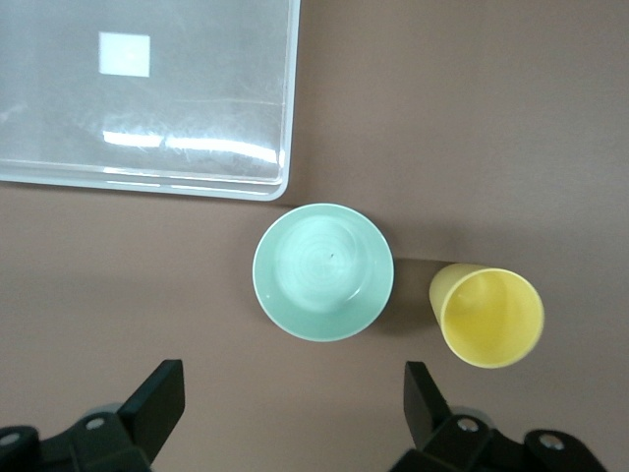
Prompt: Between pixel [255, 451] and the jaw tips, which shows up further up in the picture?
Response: the jaw tips

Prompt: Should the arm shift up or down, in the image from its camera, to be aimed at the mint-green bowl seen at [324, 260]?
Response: up

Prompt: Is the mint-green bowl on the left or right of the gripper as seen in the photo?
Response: right

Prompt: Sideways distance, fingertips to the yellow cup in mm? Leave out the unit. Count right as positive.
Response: +169

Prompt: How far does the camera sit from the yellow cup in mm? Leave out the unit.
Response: 353

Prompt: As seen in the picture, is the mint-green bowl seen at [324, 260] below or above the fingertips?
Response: above

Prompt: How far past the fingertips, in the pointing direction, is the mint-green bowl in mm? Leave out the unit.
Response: 203

